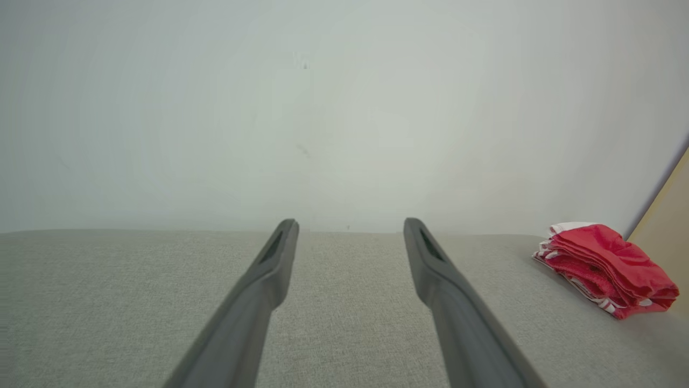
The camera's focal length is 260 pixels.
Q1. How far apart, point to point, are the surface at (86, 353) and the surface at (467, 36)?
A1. ~754 mm

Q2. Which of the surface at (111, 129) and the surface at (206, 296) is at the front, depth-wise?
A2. The surface at (206, 296)

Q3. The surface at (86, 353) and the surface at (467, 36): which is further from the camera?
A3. The surface at (467, 36)

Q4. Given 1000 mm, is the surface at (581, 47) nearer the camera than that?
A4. Yep

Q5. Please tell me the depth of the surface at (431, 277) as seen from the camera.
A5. ~76 mm

